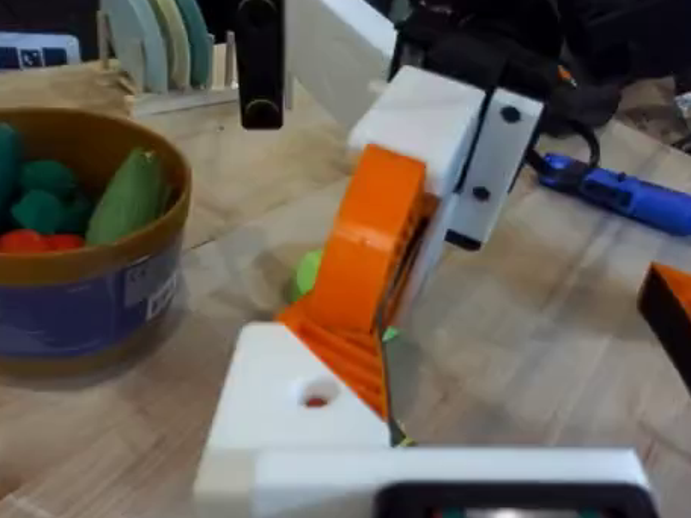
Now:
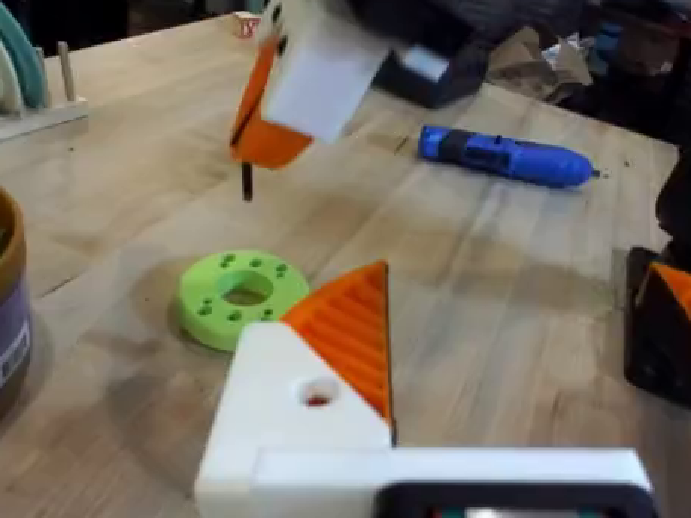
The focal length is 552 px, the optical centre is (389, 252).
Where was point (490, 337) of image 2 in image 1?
[588, 369]
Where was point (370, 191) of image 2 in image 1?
hidden
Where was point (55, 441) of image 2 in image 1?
[180, 378]
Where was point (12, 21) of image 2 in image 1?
[196, 9]
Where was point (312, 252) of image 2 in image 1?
hidden
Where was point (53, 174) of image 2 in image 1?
[204, 148]
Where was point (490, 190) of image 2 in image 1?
[605, 226]
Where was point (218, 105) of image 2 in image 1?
hidden
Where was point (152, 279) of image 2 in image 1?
[276, 254]
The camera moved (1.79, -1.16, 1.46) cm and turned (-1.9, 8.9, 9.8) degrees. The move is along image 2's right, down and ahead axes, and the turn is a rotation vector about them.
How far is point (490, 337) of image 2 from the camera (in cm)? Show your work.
In image 1: (588, 369)
Lens distortion: small
Corrected for the turn = (588, 369) rotated by (1.9, -8.9, -9.8) degrees = (509, 319)
Parallax in x = 509 - 490 = 19 px
Pixels from centre = 509 - 389 = 120 px
Depth = (focal length * move right - pixels from centre * move ahead) / parallax = (552 * 1.79 - 120 * 1.46) / 19 = (988.08 - 175.2) / 19 = 812.88 / 19 = 42.8 cm
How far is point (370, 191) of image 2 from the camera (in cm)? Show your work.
In image 1: hidden, so can't triangulate
Depth ≈ 56.9 cm
